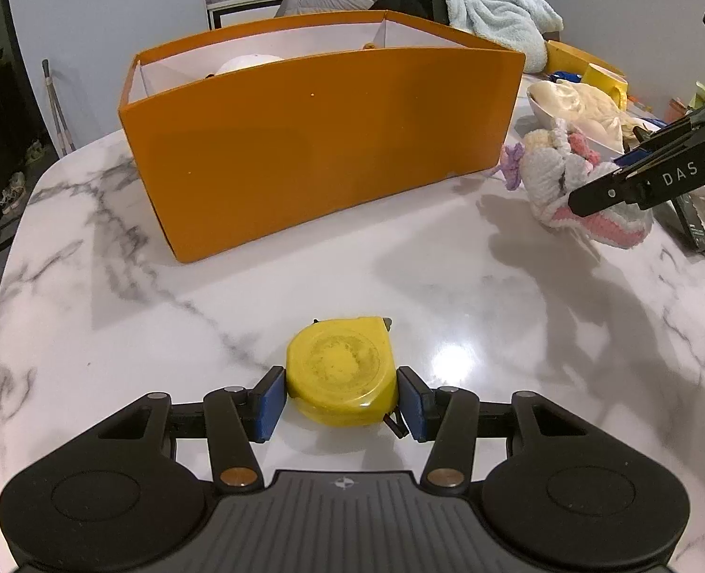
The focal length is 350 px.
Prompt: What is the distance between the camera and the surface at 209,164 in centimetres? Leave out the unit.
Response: 17.7

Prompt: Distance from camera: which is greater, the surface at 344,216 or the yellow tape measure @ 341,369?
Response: surface at 344,216

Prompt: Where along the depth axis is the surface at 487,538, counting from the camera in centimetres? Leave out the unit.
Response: 4.3

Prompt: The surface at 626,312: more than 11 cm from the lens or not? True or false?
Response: True.

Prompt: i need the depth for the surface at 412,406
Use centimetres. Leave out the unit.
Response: 11.6

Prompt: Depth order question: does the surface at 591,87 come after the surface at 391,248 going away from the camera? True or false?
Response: True.

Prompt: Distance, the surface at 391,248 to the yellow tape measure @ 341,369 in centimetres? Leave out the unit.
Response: 11.3

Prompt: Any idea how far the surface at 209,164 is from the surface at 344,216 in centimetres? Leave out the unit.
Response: 10.8

